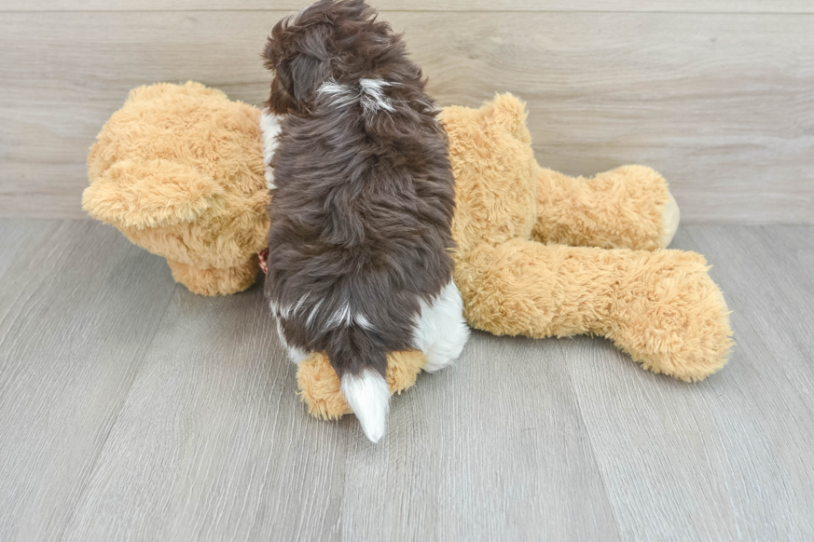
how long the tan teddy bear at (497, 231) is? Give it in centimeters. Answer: Probably 45.3 centimeters.
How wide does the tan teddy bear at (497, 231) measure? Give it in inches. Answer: Something like 7.9 inches.
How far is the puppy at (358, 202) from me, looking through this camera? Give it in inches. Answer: The depth is 17.9 inches.
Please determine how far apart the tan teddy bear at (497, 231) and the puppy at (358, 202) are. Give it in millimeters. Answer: Somewhere around 136 millimeters.
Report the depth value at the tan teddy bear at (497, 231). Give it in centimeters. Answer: Maybe 55.0 centimeters.
